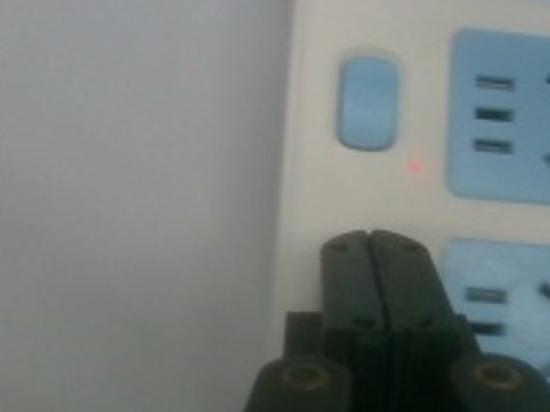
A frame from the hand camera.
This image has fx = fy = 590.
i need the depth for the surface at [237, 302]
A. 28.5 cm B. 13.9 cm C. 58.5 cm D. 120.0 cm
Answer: B.
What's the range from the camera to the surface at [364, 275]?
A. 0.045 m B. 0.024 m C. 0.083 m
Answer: C.
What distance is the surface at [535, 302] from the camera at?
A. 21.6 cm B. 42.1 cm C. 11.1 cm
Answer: C.
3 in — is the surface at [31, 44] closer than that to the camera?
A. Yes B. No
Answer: B.
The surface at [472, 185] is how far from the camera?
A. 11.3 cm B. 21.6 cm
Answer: A.
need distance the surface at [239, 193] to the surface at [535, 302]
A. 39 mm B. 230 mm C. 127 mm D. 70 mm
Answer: D.
